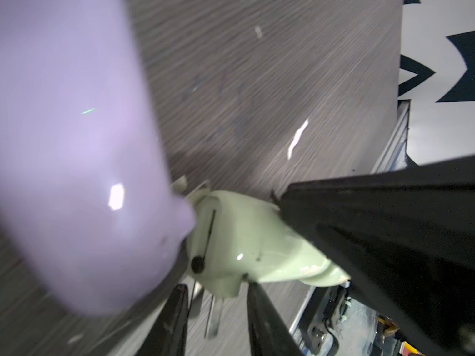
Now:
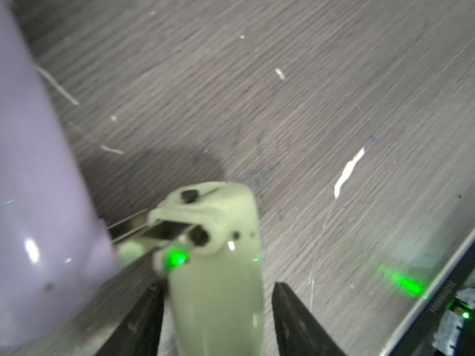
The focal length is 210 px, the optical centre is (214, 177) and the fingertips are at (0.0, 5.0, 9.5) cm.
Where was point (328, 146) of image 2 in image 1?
[286, 111]
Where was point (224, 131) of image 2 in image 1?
[212, 73]
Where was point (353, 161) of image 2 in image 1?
[300, 129]
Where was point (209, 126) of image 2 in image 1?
[198, 63]
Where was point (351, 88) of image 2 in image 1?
[303, 64]
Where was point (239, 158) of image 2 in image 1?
[223, 105]
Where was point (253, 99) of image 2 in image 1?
[237, 49]
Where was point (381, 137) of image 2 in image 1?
[317, 113]
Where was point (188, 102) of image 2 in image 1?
[182, 31]
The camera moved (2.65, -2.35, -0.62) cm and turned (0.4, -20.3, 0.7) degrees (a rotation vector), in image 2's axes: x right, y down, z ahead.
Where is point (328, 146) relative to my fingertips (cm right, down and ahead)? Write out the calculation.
Same point in image 1: (286, 111)
Lens distortion: small
Corrected for the turn = (286, 111) rotated by (-0.4, 20.3, -0.7) degrees = (384, 97)
Shift in x = 384 - 328 = 56 px
Pixels from centre = 384 - 214 = 170 px
Depth = (focal length · move right - pixels from centre · move ahead) / shift = (210 · 2.65 - 170 · (-0.62)) / 56 = (556.5 - (-105.4)) / 56 = 661.9 / 56 = 11.8 cm
Right of the camera = (x - centre x) · depth / focal length = (328 - 214) · 11.8 / 210 = 6.4 cm
Down from the camera = (y - centre y) · depth / focal length = (146 - 177) · 11.8 / 210 = -1.7 cm
From the fingertips = (right, down, depth) - fingertips = (6.4, -1.7, 11.8) - (0.0, 5.0, 9.5) = (6.4, -6.7, 2.3) cm
Between the fingers? no
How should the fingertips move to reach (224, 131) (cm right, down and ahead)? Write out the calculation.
Same point in image 1: (212, 73)
Lens distortion: small
Corrected for the turn = (212, 73) rotated by (-0.4, 20.3, -0.7) degrees = (288, 68)
Shift in x = 288 - 224 = 64 px
Pixels from centre = 288 - 214 = 74 px
Depth = (focal length · move right - pixels from centre · move ahead) / shift = (210 · 2.65 - 74 · (-0.62)) / 64 = (556.5 - (-45.88)) / 64 = 602.38 / 64 = 9.4 cm
Right of the camera ≈ 0.4 cm
Down from the camera ≈ -1.9 cm
From the fingertips = (right, down, depth) - fingertips = (0.4, -1.9, 9.4) - (0.0, 5.0, 9.5) = (0.4, -6.9, -0.1) cm
Between the fingers? no
